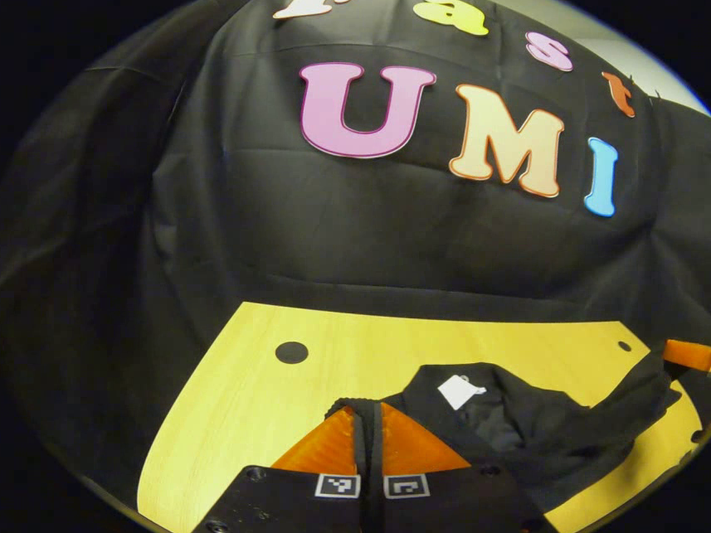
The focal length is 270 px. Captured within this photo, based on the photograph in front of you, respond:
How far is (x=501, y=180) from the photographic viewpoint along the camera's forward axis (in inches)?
21.21

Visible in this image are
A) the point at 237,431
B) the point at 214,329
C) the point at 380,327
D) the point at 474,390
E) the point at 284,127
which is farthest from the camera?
the point at 214,329

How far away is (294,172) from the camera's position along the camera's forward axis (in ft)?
1.872

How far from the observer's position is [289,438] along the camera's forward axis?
220 millimetres

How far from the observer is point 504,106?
1.511 feet

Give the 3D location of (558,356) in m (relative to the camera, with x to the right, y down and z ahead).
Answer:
(0.403, 0.197, 0.380)

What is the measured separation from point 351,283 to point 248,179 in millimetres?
397

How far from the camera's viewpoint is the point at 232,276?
68.6 cm

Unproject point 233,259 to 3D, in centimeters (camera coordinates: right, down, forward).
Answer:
(-33.3, -2.4, 66.6)

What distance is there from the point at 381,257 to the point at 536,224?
0.430 m

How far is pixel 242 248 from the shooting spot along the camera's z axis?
650 mm

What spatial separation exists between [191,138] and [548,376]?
100.5 centimetres

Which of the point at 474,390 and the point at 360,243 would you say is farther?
the point at 360,243

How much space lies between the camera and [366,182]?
570 mm

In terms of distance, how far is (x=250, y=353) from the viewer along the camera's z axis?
13.81 inches

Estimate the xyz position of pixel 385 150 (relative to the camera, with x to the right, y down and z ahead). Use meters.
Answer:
(0.063, -0.299, 0.540)

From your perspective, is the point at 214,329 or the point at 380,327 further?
the point at 214,329

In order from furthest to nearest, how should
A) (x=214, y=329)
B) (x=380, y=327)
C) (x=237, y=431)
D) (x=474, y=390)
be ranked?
1. (x=214, y=329)
2. (x=380, y=327)
3. (x=474, y=390)
4. (x=237, y=431)

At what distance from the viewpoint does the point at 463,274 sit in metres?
0.642

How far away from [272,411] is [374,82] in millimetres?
735

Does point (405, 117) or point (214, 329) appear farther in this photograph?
point (214, 329)

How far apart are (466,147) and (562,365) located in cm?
57.3

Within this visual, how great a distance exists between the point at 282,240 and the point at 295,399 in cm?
44.9
